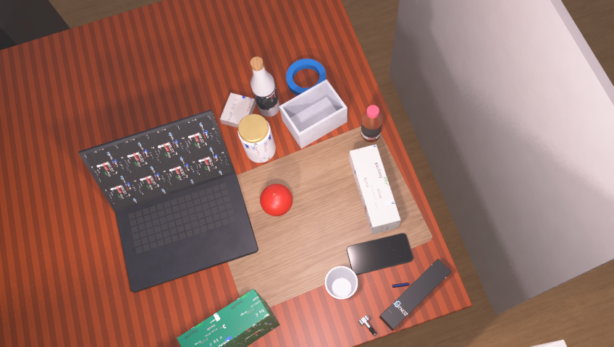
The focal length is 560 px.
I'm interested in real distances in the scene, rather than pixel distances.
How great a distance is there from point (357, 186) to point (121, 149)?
59.1cm

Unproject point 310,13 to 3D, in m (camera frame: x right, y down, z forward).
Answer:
(0.012, -0.473, 1.650)

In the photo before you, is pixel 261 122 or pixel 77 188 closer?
pixel 261 122

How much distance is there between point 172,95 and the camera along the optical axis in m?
1.58

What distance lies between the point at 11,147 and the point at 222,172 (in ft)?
2.01

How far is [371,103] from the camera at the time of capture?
153.1 centimetres

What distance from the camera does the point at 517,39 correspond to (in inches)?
52.38

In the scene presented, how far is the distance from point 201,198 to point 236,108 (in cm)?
26.6

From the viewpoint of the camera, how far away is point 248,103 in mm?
1524

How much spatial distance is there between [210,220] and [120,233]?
0.23m

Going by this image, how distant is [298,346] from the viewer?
1.32 metres

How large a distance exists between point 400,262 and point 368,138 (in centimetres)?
33.4

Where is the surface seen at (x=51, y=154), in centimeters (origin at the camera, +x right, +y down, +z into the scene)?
(-70.5, -5.3, 154.1)

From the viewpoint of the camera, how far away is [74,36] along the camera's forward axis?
5.501ft

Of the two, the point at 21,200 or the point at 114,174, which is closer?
the point at 114,174

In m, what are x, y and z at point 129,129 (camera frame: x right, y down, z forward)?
(-0.493, -0.124, 1.553)

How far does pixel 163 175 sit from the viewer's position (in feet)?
4.66

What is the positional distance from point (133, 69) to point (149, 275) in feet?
2.02

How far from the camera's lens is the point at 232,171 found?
4.804 ft

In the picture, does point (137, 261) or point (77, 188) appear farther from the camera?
point (77, 188)

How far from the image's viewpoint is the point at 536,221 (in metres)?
1.55
